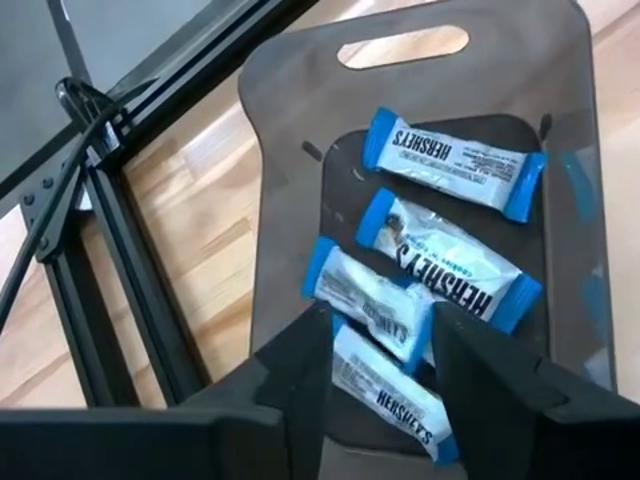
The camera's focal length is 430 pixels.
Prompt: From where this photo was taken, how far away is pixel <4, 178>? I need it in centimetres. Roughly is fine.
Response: 178 cm

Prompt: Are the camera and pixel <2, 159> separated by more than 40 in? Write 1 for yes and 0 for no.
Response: 1

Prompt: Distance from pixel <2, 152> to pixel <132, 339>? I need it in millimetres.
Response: 1964 mm

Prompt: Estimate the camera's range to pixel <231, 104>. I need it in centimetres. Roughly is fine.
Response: 30 cm

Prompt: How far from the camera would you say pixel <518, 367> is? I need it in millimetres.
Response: 69 mm

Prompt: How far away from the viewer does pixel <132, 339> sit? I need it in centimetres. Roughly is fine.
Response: 29 cm

